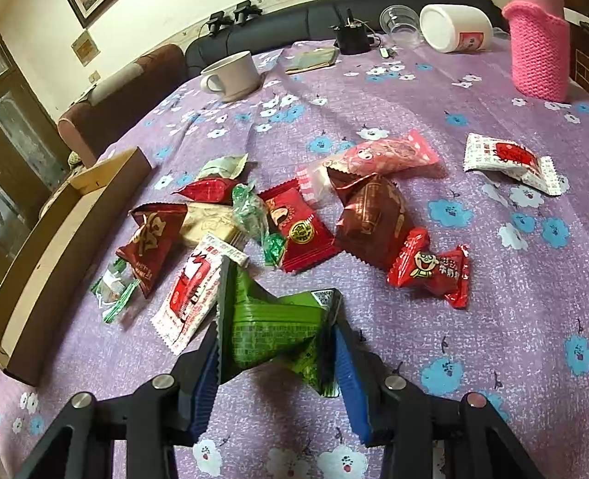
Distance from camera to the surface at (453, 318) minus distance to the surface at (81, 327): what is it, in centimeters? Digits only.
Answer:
-6.8
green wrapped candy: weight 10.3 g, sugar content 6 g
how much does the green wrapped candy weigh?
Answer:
10.3 g
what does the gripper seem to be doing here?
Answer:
it seems to be picking up a shiny green wrapped candy from a table of scattered sweets.
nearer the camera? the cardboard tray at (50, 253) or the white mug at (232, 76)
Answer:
cardboard tray
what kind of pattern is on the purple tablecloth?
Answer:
small blue and white flowers
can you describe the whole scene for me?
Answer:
a black two-fingered gripper is at a shiny green wrapped item over a purple flowered tablecloth. more wrapped sweets in red, brown, gold, pink and white are scattered around it, with an open cardboard box on the left. mugs, a pink item and some dark furniture are in the background.
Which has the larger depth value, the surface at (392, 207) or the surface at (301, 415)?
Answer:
surface at (392, 207)
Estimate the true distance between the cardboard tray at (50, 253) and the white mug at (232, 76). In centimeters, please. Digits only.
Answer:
36.8
